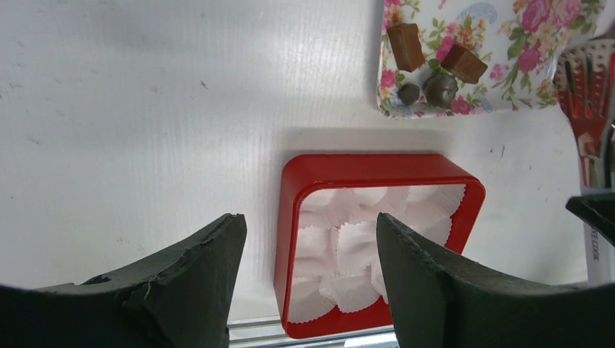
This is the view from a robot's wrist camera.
The side-to-side move that centers the gripper on the chocolate at 404,40 is 7.1 centimeters to the right.
The side-to-side move that centers the gripper on the floral tray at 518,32 is 18.8 centimeters to the right.
The side-to-side move that centers the gripper on the red box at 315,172 is 0.4 centimeters to the right.
The fingertips would draw level with the floral tray after a forward move of 20.1 centimeters.
Along the tool axis, the red box sits beyond the tool tip by 8.8 centimeters.
